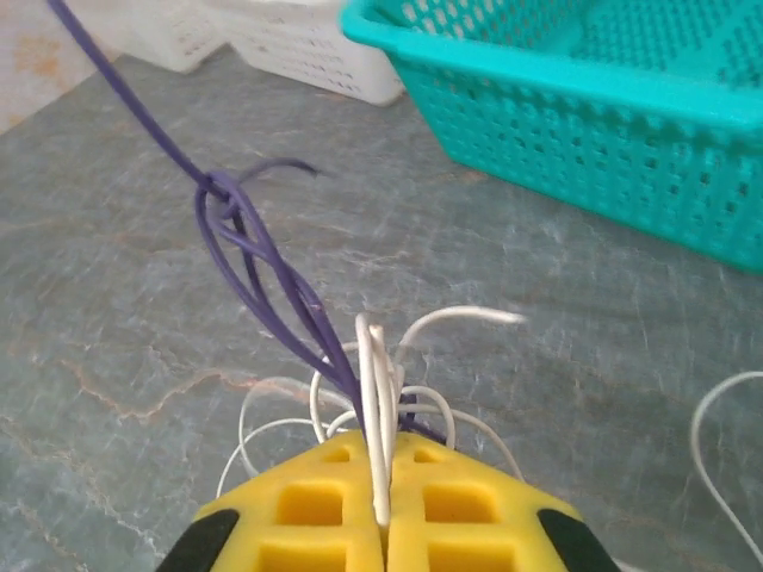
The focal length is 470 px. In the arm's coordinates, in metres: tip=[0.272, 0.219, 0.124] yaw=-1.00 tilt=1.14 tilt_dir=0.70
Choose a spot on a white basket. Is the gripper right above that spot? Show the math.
White basket: pixel (304, 50)
Where the gripper would land: (388, 457)
Offset right in the image: about -0.078 m
Offset up in the image: about 0.321 m
Image right, in the arm's axes = (cos(yaw), sin(yaw)) = (cos(-1.00), sin(-1.00)) = (0.540, -0.841)
Image up, in the arm's axes = (-sin(yaw), cos(yaw)) = (0.841, 0.540)
Move = offset right * image right + offset up * image up = -0.078 * (0.540, -0.841) + 0.321 * (0.841, 0.540) = (0.228, 0.239) m
New position = tip + move = (0.272, 0.219) + (0.228, 0.239) = (0.500, 0.458) m
Distance to move = sqrt(0.228^2 + 0.239^2) = 0.330 m
Lined up (within 0.02 m)? 0.330 >= 0.02, so no
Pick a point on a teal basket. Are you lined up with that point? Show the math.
Teal basket: pixel (562, 89)
Where the gripper would land: (388, 457)
Offset right in the image: about 0.061 m
Offset up in the image: about 0.121 m
Image right, in the arm's axes = (cos(yaw), sin(yaw)) = (cos(-1.00), sin(-1.00)) = (0.540, -0.841)
Image up, in the arm's axes = (-sin(yaw), cos(yaw)) = (0.841, 0.540)
Move = offset right * image right + offset up * image up = 0.061 * (0.540, -0.841) + 0.121 * (0.841, 0.540) = (0.135, 0.014) m
New position = tip + move = (0.272, 0.219) + (0.135, 0.014) = (0.407, 0.233) m
Distance to move = sqrt(0.135^2 + 0.014^2) = 0.136 m
Lined up (within 0.02 m)? 0.136 >= 0.02, so no
